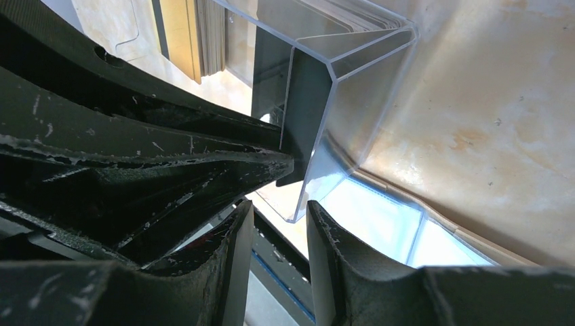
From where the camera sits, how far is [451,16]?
0.373 ft

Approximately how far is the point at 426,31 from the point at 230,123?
9.2cm

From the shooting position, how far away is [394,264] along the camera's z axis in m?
0.073

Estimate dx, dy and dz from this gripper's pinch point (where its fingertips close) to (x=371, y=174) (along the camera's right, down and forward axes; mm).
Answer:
(57, -15, 36)

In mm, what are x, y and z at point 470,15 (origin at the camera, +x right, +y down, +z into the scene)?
(69, -56, 109)

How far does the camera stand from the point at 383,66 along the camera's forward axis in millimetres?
123

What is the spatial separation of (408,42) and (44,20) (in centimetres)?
13.3

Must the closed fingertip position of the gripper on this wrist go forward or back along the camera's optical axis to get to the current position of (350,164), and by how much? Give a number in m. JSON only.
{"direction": "forward", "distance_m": 0.021}

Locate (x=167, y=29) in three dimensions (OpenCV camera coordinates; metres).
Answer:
(-0.089, -0.100, 0.216)

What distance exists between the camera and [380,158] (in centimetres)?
17.3

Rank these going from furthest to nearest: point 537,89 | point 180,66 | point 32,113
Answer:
point 180,66 → point 537,89 → point 32,113

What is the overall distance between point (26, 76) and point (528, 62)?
0.536 ft

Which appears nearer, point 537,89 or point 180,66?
point 537,89

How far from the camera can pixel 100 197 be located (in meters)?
0.099

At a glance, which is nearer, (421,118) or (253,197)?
(421,118)

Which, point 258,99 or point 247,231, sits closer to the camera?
point 247,231

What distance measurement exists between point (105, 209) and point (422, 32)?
0.470ft

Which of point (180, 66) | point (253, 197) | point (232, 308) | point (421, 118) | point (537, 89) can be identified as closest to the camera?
point (232, 308)

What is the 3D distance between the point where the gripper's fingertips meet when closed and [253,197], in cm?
18.3

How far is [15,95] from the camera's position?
63mm

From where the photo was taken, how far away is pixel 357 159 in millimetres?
173

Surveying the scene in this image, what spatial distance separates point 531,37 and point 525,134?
0.036 metres

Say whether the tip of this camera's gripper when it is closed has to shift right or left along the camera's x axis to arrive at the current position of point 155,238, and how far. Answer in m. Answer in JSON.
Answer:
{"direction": "left", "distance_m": 0.051}

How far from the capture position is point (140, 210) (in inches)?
4.29

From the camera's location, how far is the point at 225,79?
9.98 inches

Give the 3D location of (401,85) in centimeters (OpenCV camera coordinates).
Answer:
(5.5, -3.8, 14.2)

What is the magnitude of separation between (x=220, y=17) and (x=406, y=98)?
143 millimetres
